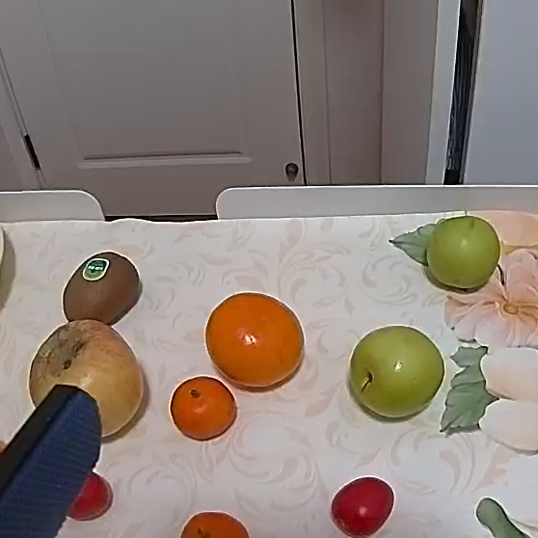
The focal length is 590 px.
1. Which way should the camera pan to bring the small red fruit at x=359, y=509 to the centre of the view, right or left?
Right.
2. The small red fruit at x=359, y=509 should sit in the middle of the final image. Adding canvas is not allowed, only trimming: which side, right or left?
Left.
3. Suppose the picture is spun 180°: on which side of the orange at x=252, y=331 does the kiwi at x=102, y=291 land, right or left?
Right.
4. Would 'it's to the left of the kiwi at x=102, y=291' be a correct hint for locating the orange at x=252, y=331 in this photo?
No.
